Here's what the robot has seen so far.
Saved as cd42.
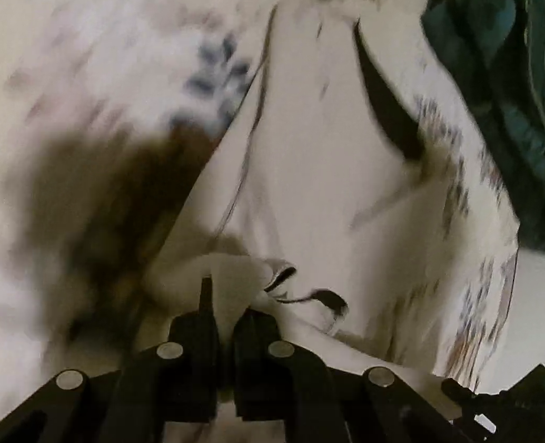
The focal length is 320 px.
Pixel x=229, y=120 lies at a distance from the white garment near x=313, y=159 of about 0.091 m.
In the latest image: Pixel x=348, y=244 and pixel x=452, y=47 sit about 0.448 m from each other.
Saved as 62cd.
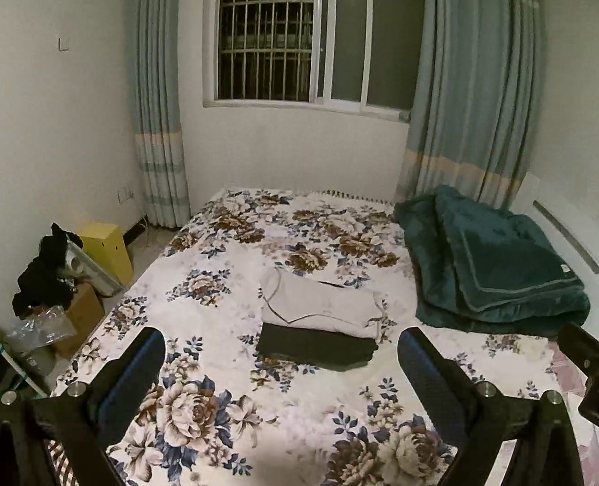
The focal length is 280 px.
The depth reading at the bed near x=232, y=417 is 0.558 m.
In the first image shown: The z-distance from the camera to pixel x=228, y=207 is 0.243 m.
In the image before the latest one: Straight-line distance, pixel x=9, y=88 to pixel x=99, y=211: 0.110 m.
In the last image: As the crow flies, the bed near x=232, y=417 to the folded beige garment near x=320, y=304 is 0.358 m.
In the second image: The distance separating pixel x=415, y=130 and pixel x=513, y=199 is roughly 0.793 m.
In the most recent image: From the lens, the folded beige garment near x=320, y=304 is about 0.703 m away.
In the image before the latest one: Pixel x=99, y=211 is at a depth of 0.187 m.
